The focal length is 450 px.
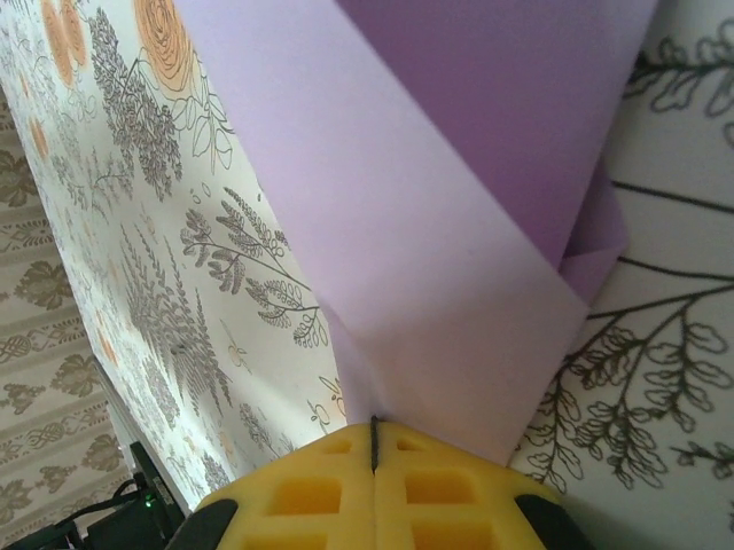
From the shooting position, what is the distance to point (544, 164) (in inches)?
1.92

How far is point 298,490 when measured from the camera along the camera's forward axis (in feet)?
0.230

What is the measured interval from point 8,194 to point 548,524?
68.8 cm

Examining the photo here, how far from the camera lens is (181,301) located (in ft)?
0.606

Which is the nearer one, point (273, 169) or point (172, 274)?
point (273, 169)

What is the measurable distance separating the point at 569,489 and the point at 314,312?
61 millimetres

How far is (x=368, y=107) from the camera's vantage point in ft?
0.202

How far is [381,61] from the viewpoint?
0.057m

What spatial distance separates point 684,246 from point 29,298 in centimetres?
72.1

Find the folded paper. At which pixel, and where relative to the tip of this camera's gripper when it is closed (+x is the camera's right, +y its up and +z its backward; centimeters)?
(459, 288), offset (1.1, 3.4, 3.0)

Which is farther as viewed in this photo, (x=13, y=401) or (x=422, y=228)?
(x=13, y=401)

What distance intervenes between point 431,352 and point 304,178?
37 mm

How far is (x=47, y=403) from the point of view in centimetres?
62.3

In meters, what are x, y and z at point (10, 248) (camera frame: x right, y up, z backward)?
(-0.452, 0.033, -0.556)

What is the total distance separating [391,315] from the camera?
0.075 m

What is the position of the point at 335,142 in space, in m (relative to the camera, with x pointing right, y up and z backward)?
(-0.005, 0.020, -0.069)

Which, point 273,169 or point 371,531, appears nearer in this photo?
point 371,531

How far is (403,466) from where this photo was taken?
7.1 cm

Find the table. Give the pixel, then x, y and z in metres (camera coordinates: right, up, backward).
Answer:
(677, 435), at (0.034, -0.018, -0.049)
